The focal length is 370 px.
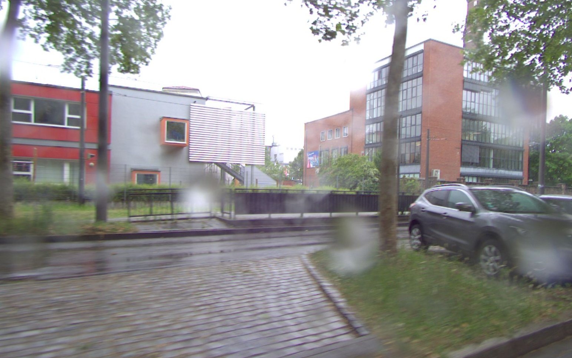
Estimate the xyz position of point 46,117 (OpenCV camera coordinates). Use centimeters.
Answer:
(-1469, -364, 2189)

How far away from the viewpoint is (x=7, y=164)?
9.22 metres

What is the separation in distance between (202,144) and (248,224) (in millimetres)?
15927

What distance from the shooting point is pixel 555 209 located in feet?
19.2

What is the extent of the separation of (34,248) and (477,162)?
47625mm

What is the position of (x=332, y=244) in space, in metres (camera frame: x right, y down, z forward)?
(0.93, 1.26, 7.37)

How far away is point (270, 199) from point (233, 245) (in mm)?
2136

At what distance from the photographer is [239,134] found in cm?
2814

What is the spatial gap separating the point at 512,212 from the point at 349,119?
159 feet

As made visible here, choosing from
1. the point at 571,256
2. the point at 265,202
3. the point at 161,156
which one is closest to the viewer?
the point at 571,256

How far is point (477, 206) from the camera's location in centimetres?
668

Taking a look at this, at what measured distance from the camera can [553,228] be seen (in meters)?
5.64

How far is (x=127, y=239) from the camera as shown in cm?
1023

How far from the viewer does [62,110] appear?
22.3m

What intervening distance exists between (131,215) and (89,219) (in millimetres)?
1663

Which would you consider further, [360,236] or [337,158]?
[337,158]

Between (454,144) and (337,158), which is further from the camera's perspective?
(454,144)

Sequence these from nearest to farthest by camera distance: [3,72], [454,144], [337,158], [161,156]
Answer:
[3,72] < [161,156] < [337,158] < [454,144]

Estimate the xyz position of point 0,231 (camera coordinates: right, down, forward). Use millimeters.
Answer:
(-6771, 1179, 8328)

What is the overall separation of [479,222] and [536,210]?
85 centimetres

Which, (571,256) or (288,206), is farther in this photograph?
(288,206)

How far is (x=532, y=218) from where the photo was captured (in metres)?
5.84

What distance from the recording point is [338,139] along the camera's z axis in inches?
2184
